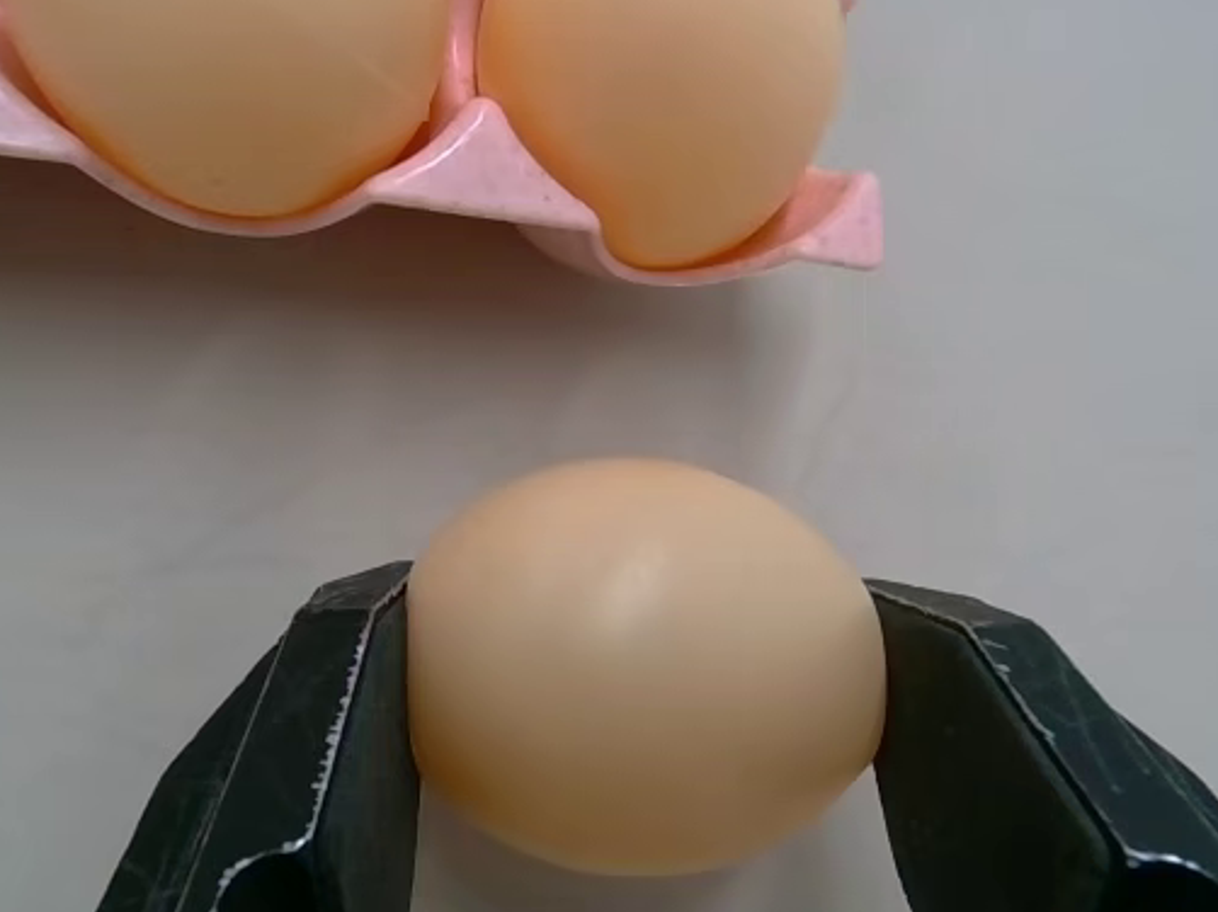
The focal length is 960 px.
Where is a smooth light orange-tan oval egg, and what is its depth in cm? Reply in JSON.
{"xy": [668, 88], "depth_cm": 9.1}
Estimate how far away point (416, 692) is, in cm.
8.6
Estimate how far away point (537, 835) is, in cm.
8.3
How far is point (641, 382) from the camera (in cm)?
12.6
